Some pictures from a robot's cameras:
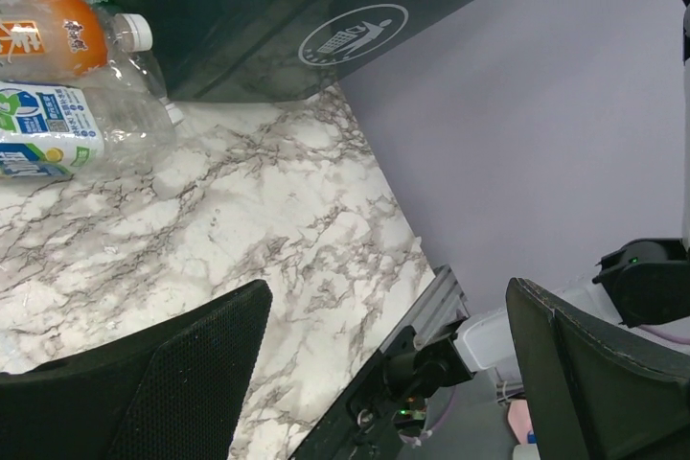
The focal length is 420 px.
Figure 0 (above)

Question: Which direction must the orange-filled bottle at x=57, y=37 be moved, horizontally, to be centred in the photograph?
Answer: right

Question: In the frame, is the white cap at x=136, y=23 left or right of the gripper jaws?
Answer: left

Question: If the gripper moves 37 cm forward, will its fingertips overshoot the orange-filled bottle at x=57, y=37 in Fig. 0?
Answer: yes

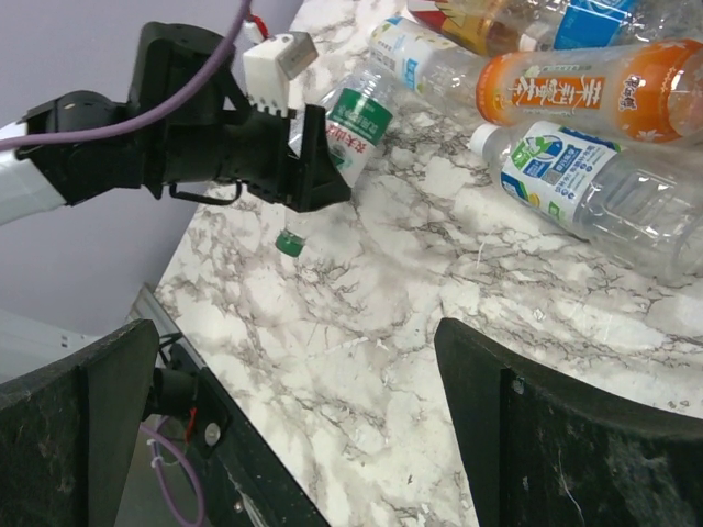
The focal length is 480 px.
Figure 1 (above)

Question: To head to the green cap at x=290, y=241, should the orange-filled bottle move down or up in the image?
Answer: down

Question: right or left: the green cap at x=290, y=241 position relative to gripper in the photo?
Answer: left

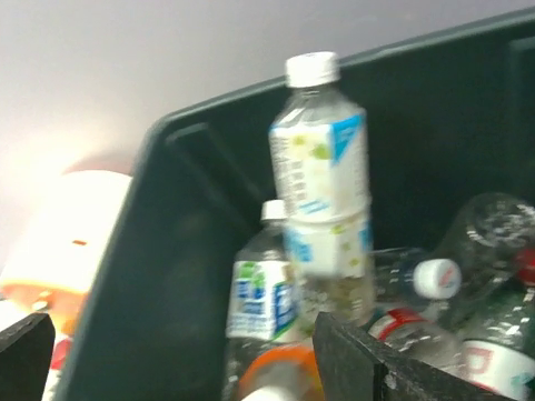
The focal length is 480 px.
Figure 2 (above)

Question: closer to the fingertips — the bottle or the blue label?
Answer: blue label

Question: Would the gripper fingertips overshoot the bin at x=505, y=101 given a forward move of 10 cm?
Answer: no

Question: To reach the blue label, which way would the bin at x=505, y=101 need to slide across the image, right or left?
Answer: left

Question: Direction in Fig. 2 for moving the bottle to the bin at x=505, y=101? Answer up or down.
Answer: up

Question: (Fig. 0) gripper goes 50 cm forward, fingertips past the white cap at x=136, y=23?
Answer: yes

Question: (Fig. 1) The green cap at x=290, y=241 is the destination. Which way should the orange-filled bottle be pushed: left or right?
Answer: left

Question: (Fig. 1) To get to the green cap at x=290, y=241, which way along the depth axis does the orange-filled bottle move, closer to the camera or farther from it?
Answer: farther

